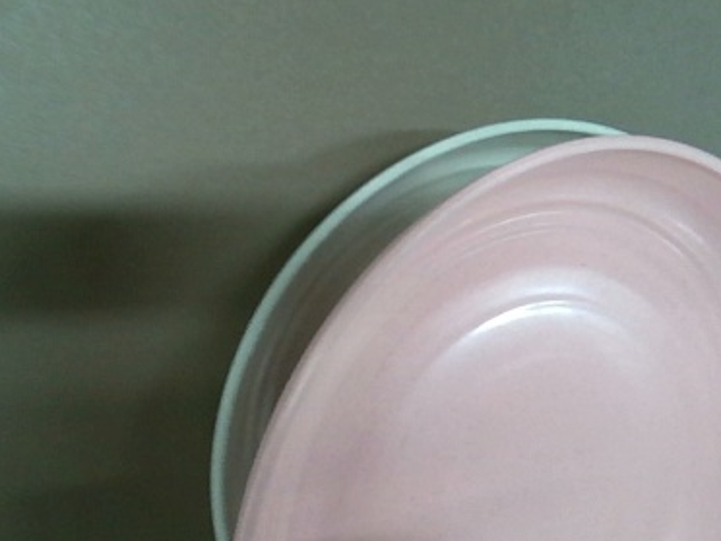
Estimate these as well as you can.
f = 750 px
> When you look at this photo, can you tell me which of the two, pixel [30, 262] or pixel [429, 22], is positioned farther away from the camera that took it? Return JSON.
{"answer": "pixel [429, 22]"}
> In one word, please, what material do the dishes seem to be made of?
Plastic
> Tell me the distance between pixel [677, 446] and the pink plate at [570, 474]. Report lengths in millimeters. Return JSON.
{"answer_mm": 34}
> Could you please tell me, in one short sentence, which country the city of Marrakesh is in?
Marrakesh is in Morocco.
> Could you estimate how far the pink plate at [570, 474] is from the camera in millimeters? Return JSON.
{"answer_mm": 198}
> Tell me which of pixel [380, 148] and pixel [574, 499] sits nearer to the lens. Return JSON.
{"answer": "pixel [574, 499]"}
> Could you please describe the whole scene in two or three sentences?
Two round, shallow dishes overlap in the lower right of the view, with a pale pink one in front of a pale green one. They are set against a plain grey-brown surface, with dark shadows on the left. Light reflects off the glossy inside of the front dish.
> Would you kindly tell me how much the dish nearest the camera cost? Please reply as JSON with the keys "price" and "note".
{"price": null, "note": "The price can't be told from the photo."}
